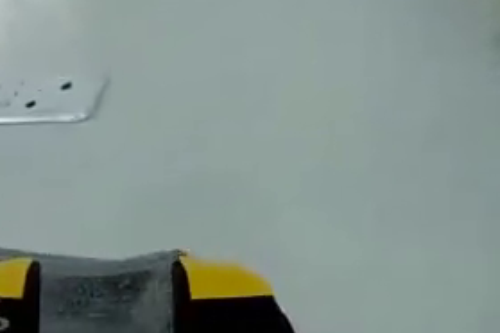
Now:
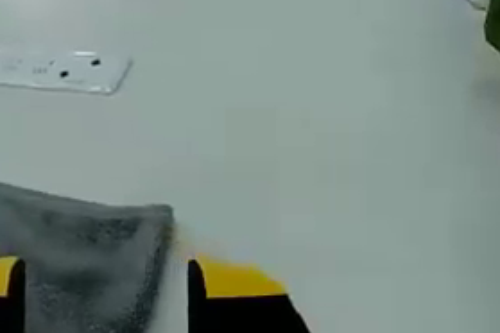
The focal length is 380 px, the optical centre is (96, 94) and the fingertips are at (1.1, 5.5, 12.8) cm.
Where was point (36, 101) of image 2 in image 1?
[4, 136]
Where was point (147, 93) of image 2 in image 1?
[132, 113]
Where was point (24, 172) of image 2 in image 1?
out of view
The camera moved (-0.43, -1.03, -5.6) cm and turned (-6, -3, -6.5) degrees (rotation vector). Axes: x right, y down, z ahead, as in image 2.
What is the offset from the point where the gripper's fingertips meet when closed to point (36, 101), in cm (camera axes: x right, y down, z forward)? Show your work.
Match in image 1: (4, 136)
Lens distortion: too large to triangulate
Depth ≈ 35.1 cm
Right of the camera = (x - centre x) · depth / focal length = (36 - 96) · 35.1 / 380 = -5.5 cm
Down from the camera = (y - centre y) · depth / focal length = (101 - 94) · 35.1 / 380 = 0.6 cm
Offset = (right, down, depth) - fingertips = (-5.5, 0.6, 35.1) - (1.1, 5.5, 12.8) = (-6.6, -4.9, 22.3) cm
Between the fingers? no
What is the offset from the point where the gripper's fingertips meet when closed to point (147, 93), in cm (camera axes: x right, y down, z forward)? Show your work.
Match in image 1: (132, 113)
Lens distortion: small
Corrected for the turn = (132, 113) rotated by (6, 3, 6.5) degrees = (152, 78)
Parallax in y = 78 - 93 = -15 px
Pixels from centre = 78 - 94 = -16 px
Depth = (focal length · move down - pixels from centre · move ahead) / parallax = (380 · (-1.03) - (-16) · (-5.6)) / (-15) = (-391.4 - 89.6) / (-15) = -481 / (-15) = 32.1 cm
Right of the camera = (x - centre x) · depth / focal length = (147 - 96) · 32.1 / 380 = 4.3 cm
Down from the camera = (y - centre y) · depth / focal length = (93 - 94) · 32.1 / 380 = -0.1 cm
Offset = (right, down, depth) - fingertips = (4.3, -0.1, 32.1) - (1.1, 5.5, 12.8) = (3.2, -5.6, 19.3) cm
Between the fingers? no
